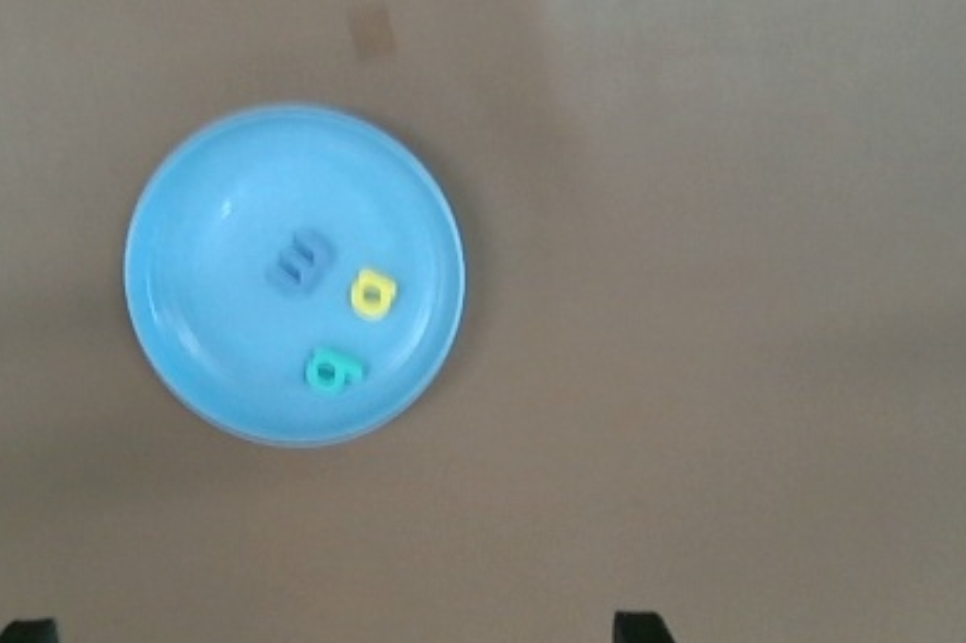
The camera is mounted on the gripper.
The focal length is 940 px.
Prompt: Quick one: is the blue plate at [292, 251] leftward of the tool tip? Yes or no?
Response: Yes

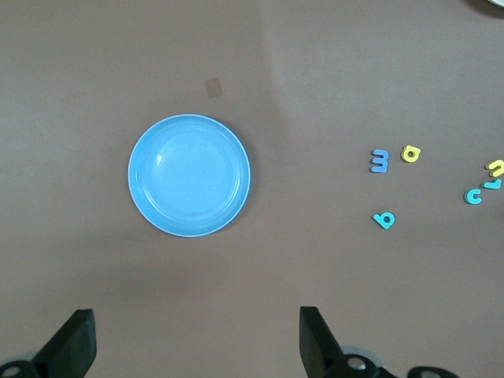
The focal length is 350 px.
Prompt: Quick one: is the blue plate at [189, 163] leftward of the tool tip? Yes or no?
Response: Yes

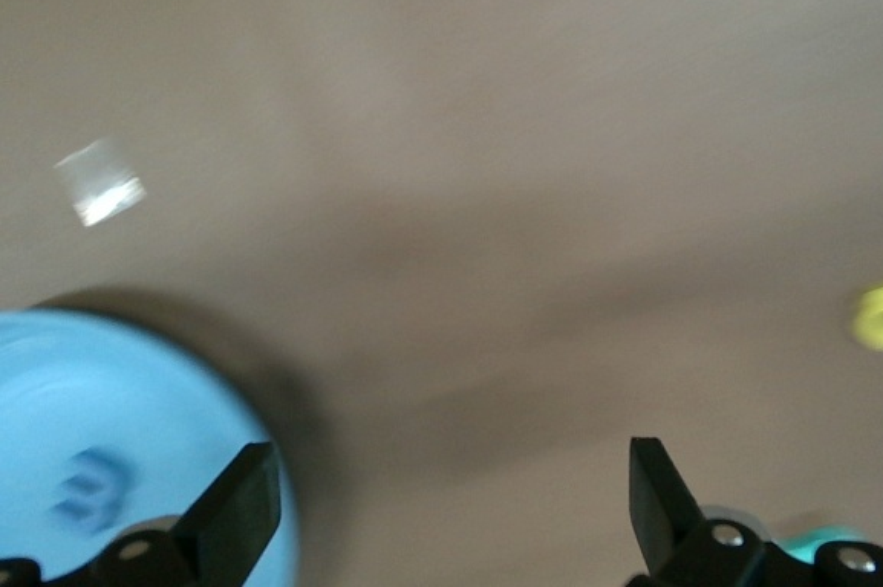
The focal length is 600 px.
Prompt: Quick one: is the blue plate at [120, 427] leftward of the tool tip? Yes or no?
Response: Yes

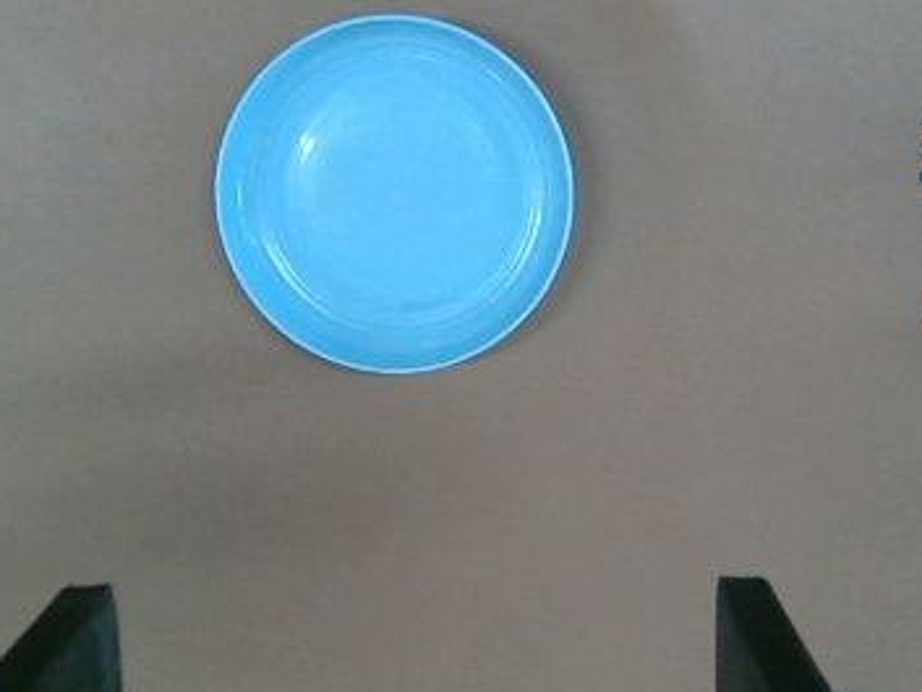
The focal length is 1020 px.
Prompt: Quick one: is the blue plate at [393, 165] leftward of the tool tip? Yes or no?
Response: Yes

